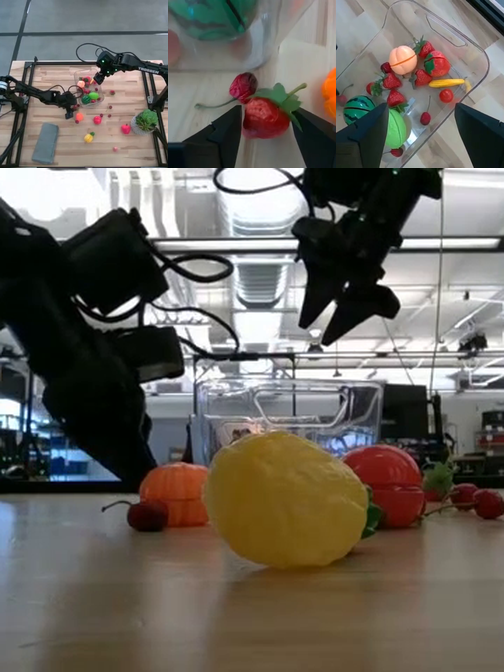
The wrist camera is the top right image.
State the lateral offset of the watermelon at (359, 109) with respect to the gripper tips. I need it in cm. Leave out the unit. Positive means right.
Answer: -9.8
the depth at the watermelon at (359, 109) (cm)? Leave out the unit.
Answer: 25.4
